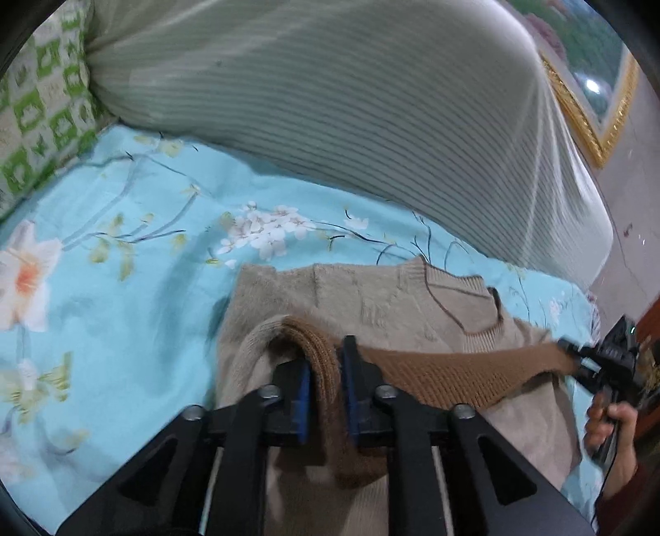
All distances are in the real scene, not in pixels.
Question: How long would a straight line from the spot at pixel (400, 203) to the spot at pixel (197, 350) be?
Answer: 28.2 cm.

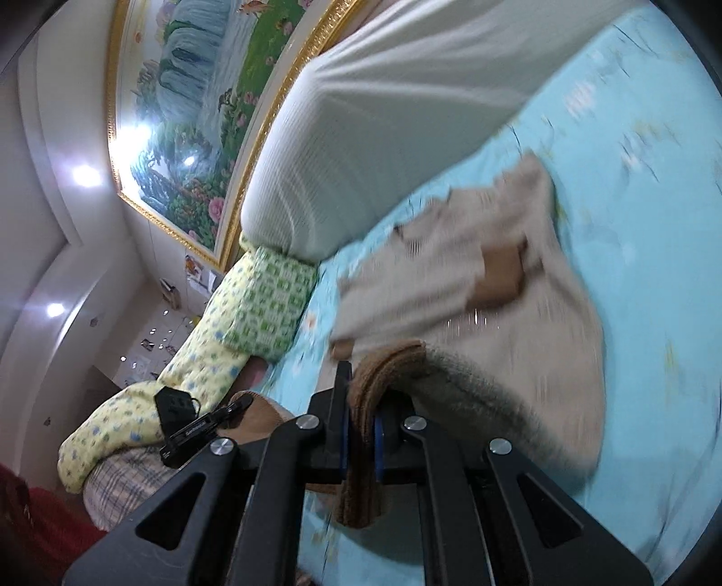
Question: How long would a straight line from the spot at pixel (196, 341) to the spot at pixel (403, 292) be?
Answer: 75.8 cm.

